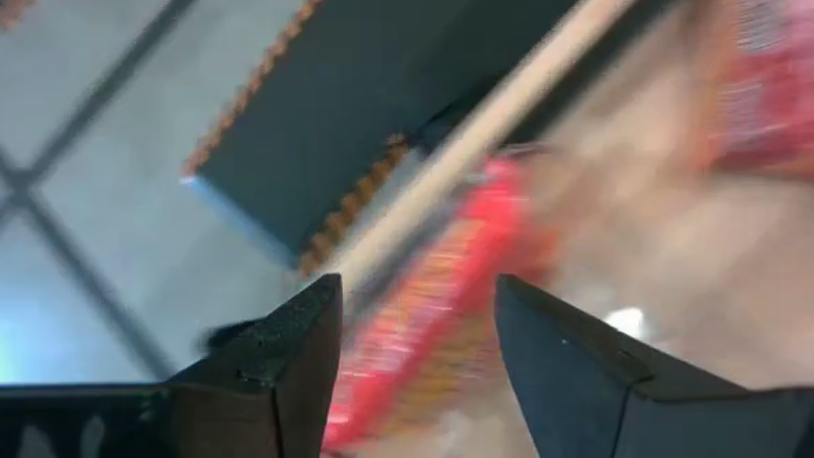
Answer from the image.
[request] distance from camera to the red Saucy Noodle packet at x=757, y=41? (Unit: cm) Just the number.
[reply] 23.3
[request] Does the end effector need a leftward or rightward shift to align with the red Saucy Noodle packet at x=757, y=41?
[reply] right
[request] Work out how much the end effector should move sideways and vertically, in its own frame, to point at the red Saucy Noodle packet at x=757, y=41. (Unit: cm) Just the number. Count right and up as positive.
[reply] (18.9, 6.2)
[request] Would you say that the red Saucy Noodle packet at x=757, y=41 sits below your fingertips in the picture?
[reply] no
